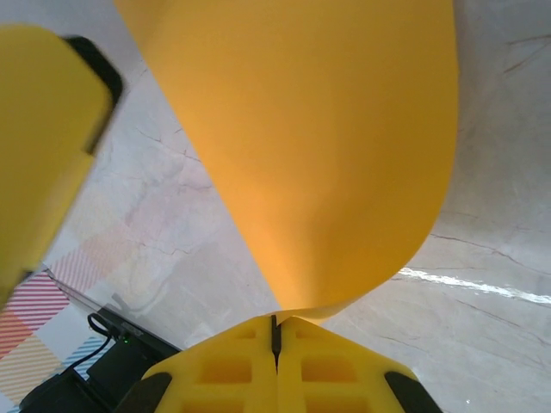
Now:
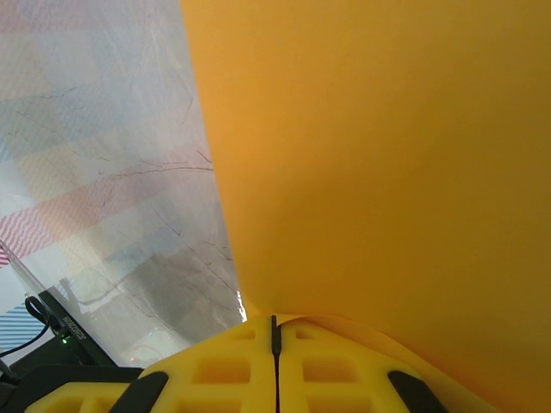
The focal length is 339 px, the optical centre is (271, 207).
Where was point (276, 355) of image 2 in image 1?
on the gripper
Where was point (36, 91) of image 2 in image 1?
hidden
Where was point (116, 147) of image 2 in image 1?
hidden
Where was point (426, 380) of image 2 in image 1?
on the gripper
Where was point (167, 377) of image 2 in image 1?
on the gripper
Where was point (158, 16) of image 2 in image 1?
out of view
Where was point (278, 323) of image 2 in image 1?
on the gripper
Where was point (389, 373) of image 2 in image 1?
on the gripper
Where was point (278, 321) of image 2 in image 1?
on the gripper
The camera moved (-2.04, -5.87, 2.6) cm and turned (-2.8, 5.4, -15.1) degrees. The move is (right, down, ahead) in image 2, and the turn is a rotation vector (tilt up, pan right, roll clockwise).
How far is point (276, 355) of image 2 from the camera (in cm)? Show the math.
In image 1: it moves with the camera, so can't triangulate
Estimated depth ≈ 6.8 cm
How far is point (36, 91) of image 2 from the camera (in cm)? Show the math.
In image 1: hidden, so can't triangulate
Estimated depth ≈ 14.3 cm
